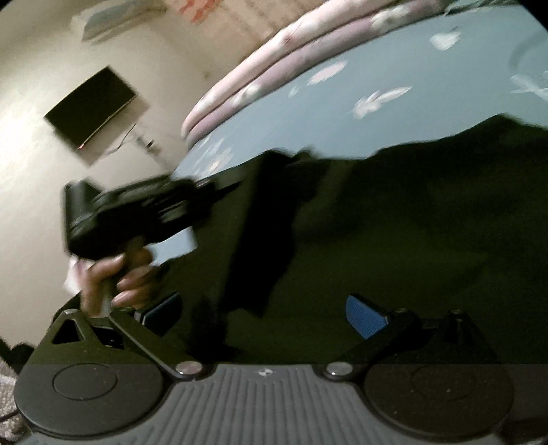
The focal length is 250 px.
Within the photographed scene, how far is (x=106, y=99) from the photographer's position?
1.57 meters

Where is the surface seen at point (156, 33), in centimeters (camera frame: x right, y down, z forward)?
(-123.3, -224.8, 193.8)

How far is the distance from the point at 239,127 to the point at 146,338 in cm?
108.3

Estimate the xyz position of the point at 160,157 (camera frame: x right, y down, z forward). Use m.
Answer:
(-0.927, -0.685, 1.996)

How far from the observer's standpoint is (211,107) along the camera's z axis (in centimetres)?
134.3

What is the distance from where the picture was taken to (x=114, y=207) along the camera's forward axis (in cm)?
20.3

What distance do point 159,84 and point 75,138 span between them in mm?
1024

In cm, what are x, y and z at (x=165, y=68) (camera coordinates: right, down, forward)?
(-104.5, -171.8, 203.6)

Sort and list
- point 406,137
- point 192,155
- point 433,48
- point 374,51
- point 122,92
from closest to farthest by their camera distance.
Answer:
point 406,137
point 433,48
point 374,51
point 192,155
point 122,92

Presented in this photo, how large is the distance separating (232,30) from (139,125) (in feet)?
4.84

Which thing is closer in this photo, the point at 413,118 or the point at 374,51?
the point at 413,118

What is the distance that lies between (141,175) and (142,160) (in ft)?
0.44

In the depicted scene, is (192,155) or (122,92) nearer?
(192,155)

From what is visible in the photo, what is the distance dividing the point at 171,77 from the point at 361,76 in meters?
2.29

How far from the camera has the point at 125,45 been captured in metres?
1.71

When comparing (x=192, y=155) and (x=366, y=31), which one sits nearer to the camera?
(x=366, y=31)

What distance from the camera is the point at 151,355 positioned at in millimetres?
61

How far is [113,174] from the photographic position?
1.70 meters

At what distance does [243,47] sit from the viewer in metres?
2.26

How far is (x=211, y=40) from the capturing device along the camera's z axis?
2.28 m

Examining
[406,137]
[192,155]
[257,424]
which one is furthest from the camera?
[192,155]

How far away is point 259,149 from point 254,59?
71.6 cm

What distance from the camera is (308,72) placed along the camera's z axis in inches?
36.40
